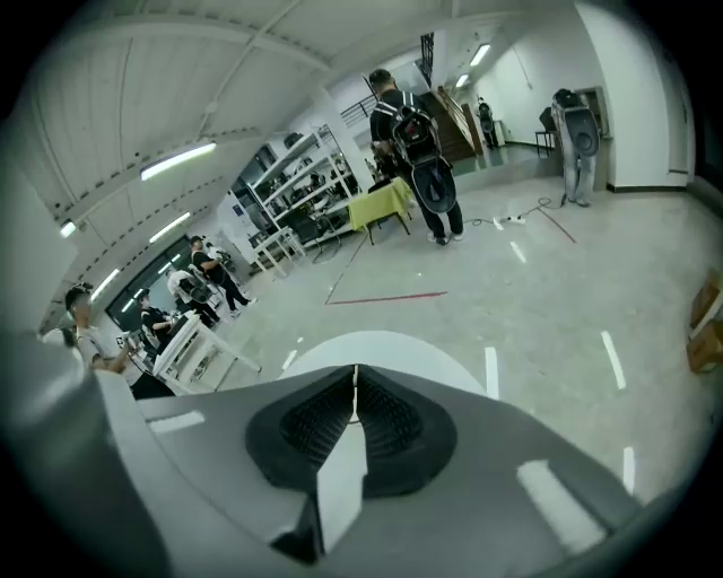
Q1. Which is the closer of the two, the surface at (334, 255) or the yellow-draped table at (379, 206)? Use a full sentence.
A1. From the camera's viewpoint, the closer of the surface at (334, 255) and the yellow-draped table at (379, 206) is the yellow-draped table at (379, 206).

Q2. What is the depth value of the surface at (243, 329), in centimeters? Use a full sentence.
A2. The z-distance from the camera to the surface at (243, 329) is 329.0 centimeters.

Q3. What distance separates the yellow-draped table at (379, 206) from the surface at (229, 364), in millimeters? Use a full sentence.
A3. distance from the yellow-draped table at (379, 206) to the surface at (229, 364) is roughly 3672 millimeters

